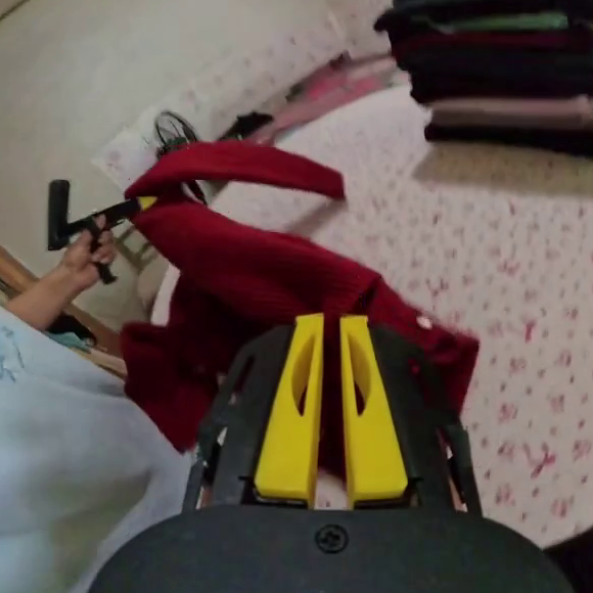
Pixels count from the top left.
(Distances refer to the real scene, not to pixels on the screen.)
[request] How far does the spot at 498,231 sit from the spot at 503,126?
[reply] About 0.259 m.
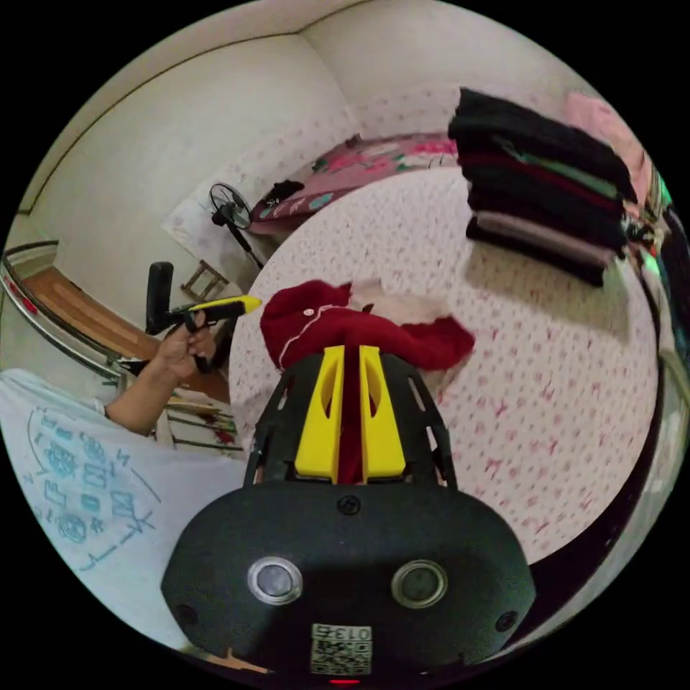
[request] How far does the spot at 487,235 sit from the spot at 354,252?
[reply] About 0.376 m.
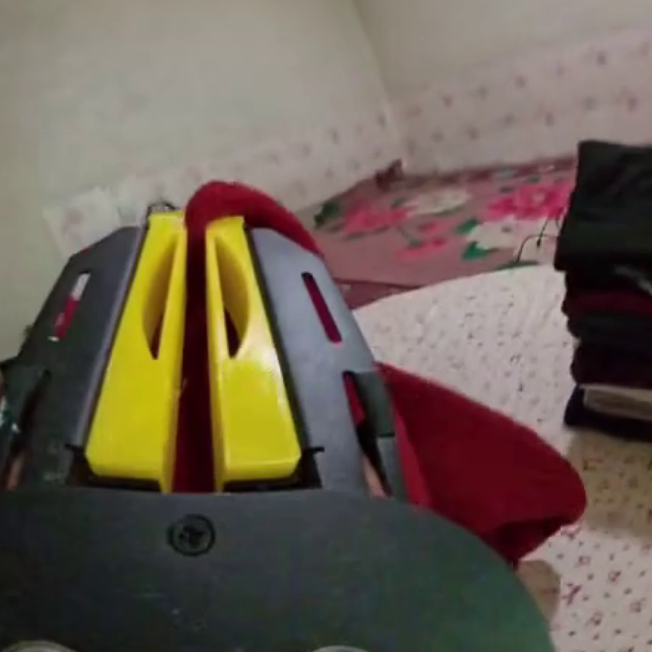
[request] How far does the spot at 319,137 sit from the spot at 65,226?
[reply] About 1.818 m.
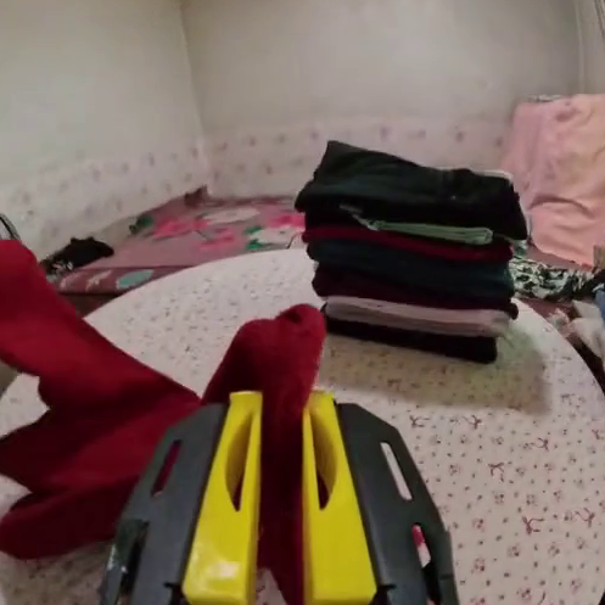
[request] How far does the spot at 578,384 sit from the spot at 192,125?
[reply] About 3.480 m.
